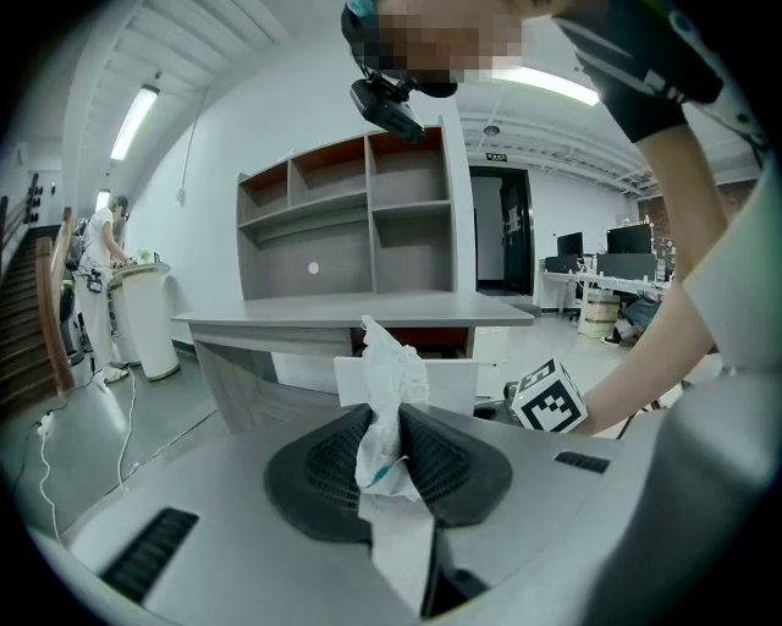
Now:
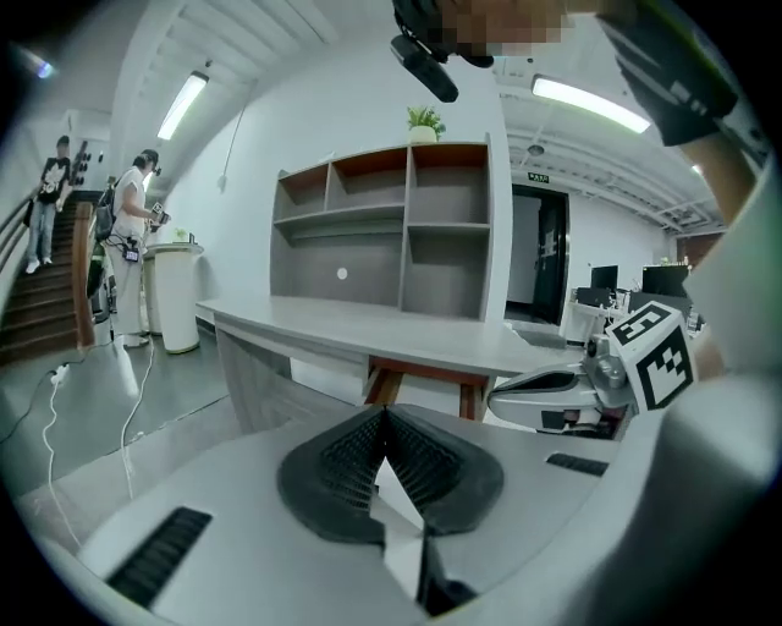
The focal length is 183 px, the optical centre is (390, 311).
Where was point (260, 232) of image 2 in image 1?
[226, 239]
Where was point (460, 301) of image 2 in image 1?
[431, 277]
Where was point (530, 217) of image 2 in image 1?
[493, 196]
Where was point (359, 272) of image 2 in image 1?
[330, 263]
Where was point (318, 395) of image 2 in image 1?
[308, 393]
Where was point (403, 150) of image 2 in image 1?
[360, 140]
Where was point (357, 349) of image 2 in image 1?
[338, 324]
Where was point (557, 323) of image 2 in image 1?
[530, 293]
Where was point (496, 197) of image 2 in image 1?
[454, 174]
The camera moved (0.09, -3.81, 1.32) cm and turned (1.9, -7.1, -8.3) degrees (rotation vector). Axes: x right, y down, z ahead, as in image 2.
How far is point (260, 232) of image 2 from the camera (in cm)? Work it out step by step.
Match in image 1: (226, 239)
Lens distortion: too large to triangulate
Estimated depth ≈ 94.6 cm
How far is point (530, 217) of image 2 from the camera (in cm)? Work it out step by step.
Match in image 1: (493, 196)
Lens distortion: too large to triangulate
Estimated depth ≈ 324.4 cm
